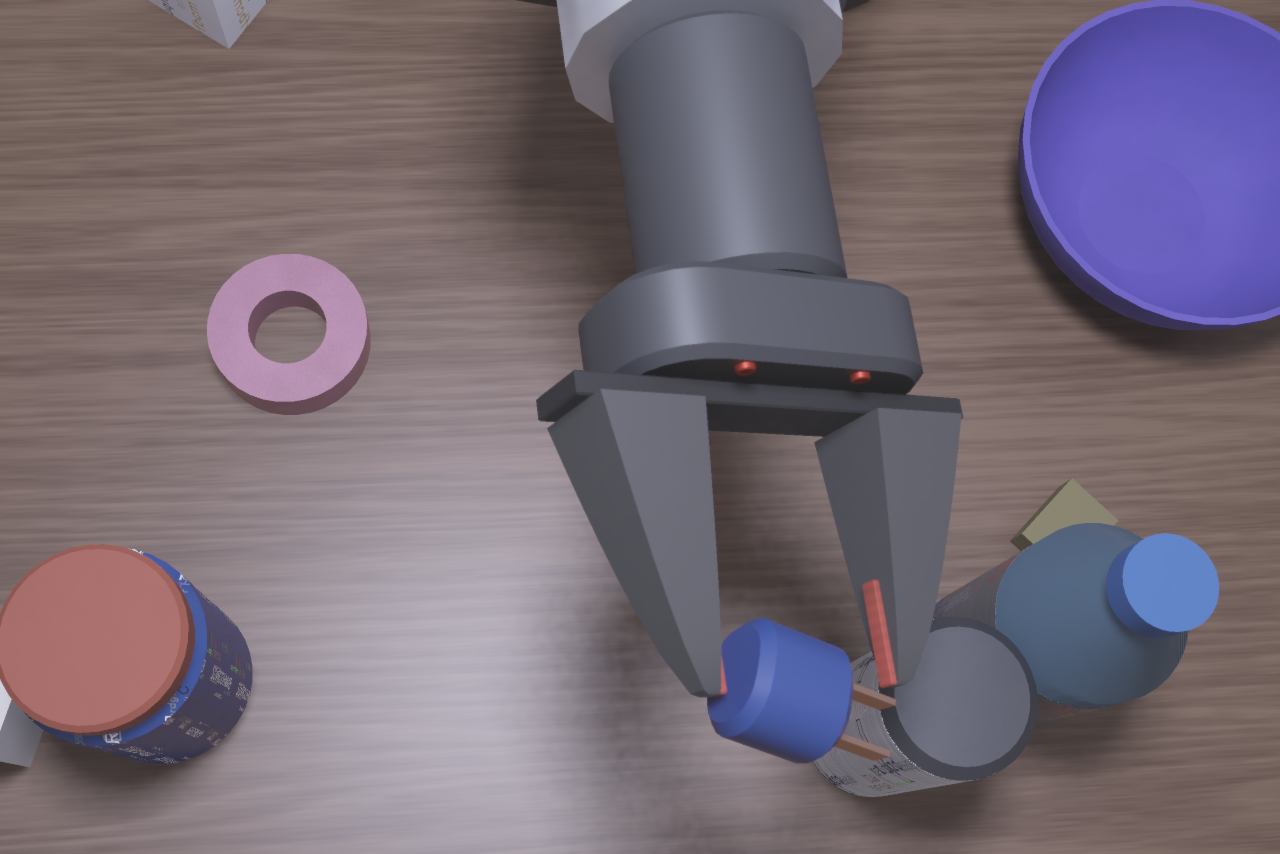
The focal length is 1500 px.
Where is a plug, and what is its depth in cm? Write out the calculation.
Location: (789, 694)
Opposite edges: (785, 758), (826, 642)
Apparent size = sqrt((826 - 785)**2 + (758 - 642)**2) = 123 px
Actual size ~ 2.8 cm
Distance from the camera = focal length * actual size / apparent size = 1500 * 2.8 / 123 = 34.1 cm
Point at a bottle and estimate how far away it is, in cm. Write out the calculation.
Location: (1094, 612)
Opposite edges: (1042, 539), (1136, 697)
Apparent size = sqrt((1136 - 1042)**2 + (697 - 539)**2) = 184 px
Actual size ~ 5.9 cm
Distance from the camera = focal length * actual size / apparent size = 1500 * 5.9 / 184 = 48.1 cm
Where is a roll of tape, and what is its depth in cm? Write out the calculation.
Location: (273, 294)
Opposite edges: (254, 261), (326, 406)
Apparent size = sqrt((326 - 254)**2 + (406 - 261)**2) = 162 px
Actual size ~ 6.8 cm
Distance from the camera = focal length * actual size / apparent size = 1500 * 6.8 / 162 = 63.0 cm
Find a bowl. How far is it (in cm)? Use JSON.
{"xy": [1161, 163], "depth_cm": 69.6}
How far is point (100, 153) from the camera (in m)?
0.66
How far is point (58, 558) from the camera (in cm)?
48.5
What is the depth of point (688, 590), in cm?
33.6
